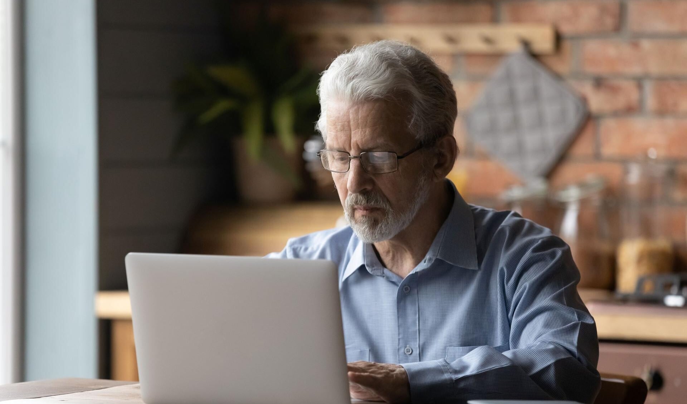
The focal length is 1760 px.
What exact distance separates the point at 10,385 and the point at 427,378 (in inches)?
30.8

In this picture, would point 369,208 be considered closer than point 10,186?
Yes

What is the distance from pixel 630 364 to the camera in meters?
4.58

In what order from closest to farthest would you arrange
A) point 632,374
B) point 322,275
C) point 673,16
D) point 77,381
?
1. point 322,275
2. point 77,381
3. point 632,374
4. point 673,16

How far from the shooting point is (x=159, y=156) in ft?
19.0

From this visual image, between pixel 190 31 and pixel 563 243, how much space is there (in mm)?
2998

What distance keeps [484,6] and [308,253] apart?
2.38 metres

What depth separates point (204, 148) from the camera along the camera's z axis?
6238 mm

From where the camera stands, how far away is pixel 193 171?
613 cm

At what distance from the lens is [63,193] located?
538 centimetres

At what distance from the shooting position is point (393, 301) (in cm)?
337

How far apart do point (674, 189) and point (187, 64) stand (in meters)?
1.66

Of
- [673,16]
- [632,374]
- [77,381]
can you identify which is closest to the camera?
[77,381]

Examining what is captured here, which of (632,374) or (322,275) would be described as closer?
(322,275)

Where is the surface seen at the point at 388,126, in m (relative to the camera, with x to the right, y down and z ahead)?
(0.08, -0.14, 3.23)

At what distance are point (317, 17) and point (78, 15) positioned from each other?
1.17 m

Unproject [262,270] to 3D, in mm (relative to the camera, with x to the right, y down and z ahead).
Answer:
(-109, 92, 2377)

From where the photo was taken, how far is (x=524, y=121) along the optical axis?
586 cm

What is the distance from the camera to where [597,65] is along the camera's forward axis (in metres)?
5.67

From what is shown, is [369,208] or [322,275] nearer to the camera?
[322,275]

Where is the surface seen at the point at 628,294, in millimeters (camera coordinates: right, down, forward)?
(823, 266, 5094)

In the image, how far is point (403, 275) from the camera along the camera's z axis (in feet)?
11.3

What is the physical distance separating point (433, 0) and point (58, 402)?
11.6 ft
